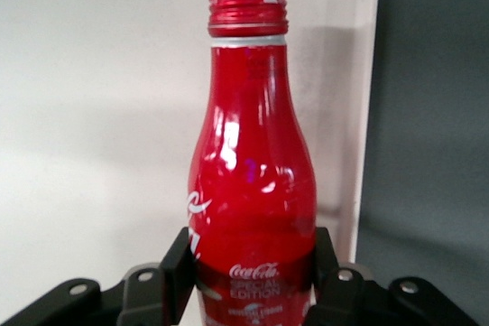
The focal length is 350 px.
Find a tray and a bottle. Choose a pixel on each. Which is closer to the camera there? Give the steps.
Tray: at (94, 47), depth ≈ 21.9 cm
Bottle: at (251, 183), depth ≈ 11.8 cm
Compare the depths: 11.8 < 21.9
Closer: bottle
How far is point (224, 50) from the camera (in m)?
0.117
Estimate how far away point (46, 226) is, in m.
0.228
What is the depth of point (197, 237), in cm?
12.8
